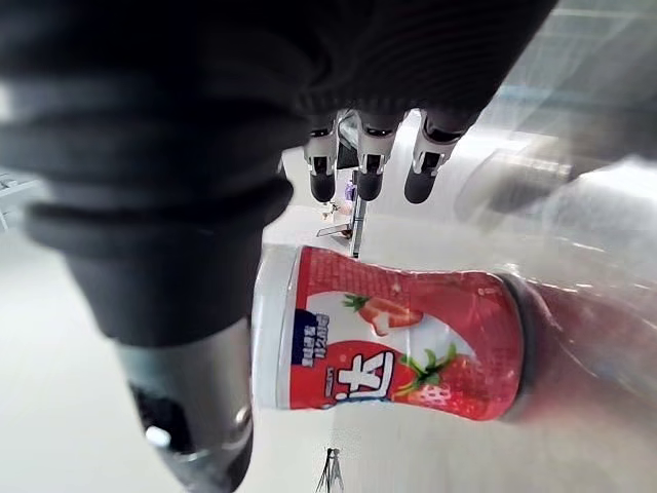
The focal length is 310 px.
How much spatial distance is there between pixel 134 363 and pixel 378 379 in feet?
0.260

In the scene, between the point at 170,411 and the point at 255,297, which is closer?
the point at 170,411

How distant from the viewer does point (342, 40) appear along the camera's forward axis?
0.058m

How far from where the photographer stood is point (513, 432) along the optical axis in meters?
0.134

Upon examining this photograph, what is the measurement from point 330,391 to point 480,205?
0.161m

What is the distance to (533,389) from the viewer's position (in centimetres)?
12.8

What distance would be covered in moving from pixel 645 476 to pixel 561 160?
0.394ft

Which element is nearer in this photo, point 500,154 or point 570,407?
point 570,407

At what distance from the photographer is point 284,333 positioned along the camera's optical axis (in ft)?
0.342

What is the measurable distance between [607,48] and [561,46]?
0.030m

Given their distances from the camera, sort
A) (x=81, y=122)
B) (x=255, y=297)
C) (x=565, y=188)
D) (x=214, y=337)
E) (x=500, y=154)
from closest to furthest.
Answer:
(x=81, y=122), (x=214, y=337), (x=255, y=297), (x=565, y=188), (x=500, y=154)

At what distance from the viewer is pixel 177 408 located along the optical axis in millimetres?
66

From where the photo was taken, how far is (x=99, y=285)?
2.14 inches

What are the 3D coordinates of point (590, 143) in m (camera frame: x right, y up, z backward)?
(0.109, 0.047, -0.124)

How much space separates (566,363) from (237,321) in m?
0.121

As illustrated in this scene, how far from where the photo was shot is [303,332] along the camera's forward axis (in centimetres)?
10.5

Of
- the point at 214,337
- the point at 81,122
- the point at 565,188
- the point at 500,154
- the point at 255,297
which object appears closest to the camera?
the point at 81,122

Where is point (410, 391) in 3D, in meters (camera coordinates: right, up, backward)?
(0.033, -0.049, -0.116)

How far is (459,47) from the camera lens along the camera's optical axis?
0.064 metres

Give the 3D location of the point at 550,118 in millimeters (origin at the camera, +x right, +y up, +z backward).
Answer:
(111, 68, -149)

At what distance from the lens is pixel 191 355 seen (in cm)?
6.3

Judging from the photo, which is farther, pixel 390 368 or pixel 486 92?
pixel 390 368

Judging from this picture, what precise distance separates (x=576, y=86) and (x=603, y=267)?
8.2cm
